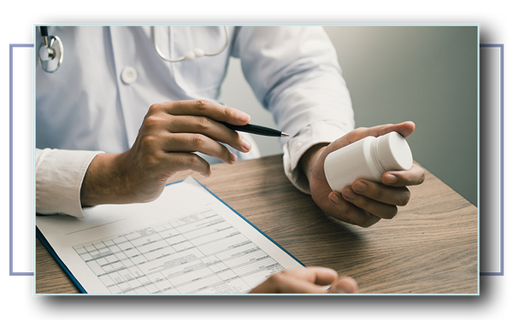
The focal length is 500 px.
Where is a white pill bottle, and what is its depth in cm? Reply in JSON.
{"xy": [367, 160], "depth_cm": 44.4}
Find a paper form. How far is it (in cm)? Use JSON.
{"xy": [164, 247], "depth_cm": 49.1}
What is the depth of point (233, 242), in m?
0.497
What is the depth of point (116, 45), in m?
0.670
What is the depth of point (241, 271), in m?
0.456
